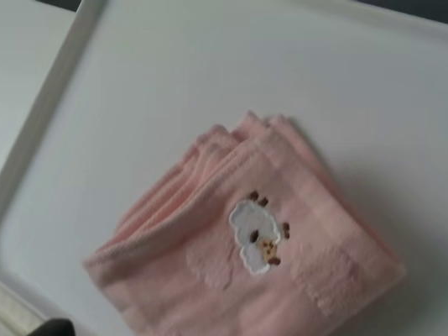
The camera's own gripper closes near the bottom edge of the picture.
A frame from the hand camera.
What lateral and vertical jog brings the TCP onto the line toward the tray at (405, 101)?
0.096 meters right and 0.012 meters up should do it.
